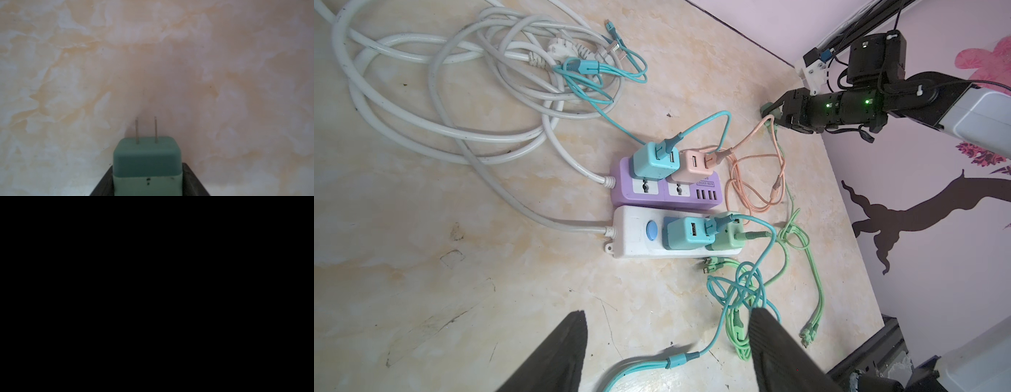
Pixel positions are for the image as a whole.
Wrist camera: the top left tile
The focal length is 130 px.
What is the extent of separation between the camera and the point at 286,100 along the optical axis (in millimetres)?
109

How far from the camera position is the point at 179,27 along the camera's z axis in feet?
0.338

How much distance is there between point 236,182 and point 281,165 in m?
0.037

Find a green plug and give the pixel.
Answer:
[146, 163]

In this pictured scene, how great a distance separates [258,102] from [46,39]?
17.2 centimetres

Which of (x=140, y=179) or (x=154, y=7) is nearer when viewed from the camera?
(x=140, y=179)

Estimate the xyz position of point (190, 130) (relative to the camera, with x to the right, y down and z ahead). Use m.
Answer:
(0.025, 0.024, 0.104)

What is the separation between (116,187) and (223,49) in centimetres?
11.7

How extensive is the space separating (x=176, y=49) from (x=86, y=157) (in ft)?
0.344

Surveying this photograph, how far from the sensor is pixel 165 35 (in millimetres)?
102

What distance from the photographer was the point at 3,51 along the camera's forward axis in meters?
0.093

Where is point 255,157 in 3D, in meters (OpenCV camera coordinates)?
(0.077, 0.043, 0.108)

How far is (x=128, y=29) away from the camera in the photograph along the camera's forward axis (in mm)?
100

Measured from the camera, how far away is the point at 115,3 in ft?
0.325

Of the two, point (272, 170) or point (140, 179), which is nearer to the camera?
point (140, 179)

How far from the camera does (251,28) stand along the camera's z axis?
107 mm

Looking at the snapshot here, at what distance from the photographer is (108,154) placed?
3.89 inches
